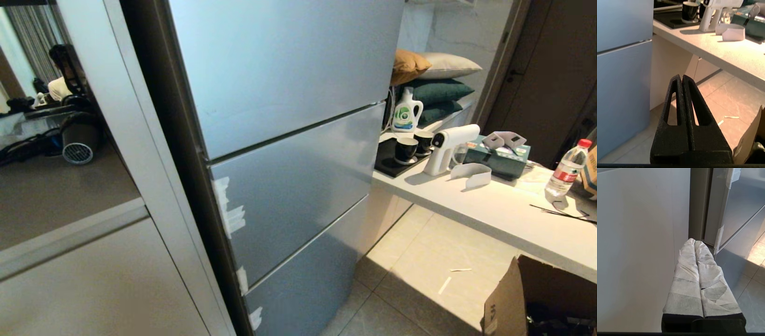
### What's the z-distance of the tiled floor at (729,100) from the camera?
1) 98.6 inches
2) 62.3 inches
2) 62.3 inches

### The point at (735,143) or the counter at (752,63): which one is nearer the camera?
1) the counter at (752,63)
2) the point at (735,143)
1) the counter at (752,63)

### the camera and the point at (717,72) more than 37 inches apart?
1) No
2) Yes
2) Yes

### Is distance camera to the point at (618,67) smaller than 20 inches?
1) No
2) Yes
1) No

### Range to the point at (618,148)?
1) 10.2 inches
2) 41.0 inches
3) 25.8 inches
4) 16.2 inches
2) 41.0 inches

